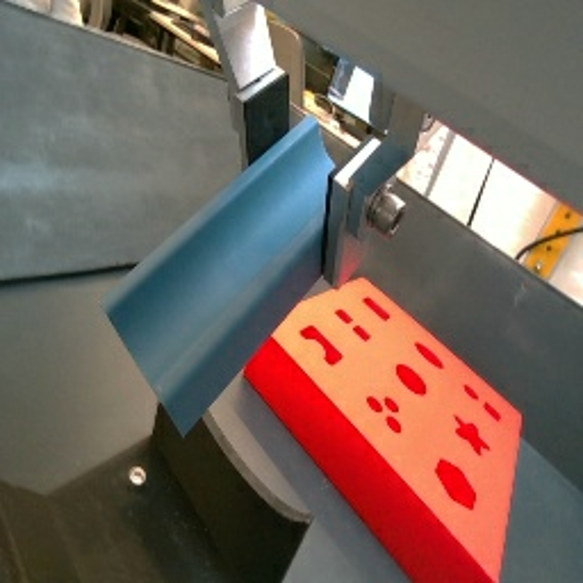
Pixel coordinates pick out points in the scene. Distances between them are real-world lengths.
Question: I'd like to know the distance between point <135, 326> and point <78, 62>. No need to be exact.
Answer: ~386 millimeters.

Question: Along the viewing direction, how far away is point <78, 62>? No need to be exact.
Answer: ~379 millimeters.

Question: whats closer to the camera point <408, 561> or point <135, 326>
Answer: Point <135, 326>.

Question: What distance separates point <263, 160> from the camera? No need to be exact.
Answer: ~128 millimeters.

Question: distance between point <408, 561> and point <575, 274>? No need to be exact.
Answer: ~442 millimeters.

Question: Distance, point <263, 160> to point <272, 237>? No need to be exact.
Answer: ~24 millimeters.

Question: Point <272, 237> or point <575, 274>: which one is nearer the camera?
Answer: Point <272, 237>.

